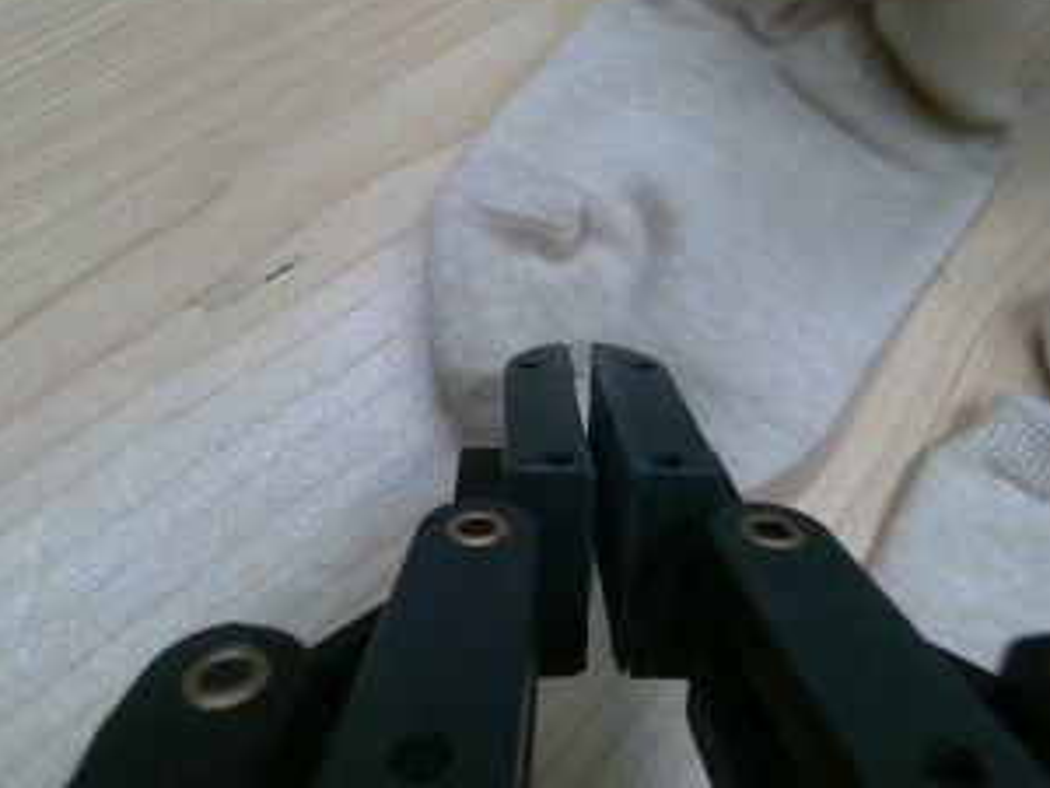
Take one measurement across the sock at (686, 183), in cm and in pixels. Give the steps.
Physical size ≈ 9.0 cm
Edges: (477, 145), (962, 234)
Size in the image = √((962 - 477)² + (234 - 145)²) = 493 px
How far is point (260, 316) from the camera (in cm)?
12.2
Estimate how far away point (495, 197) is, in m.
0.12
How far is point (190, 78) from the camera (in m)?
0.14
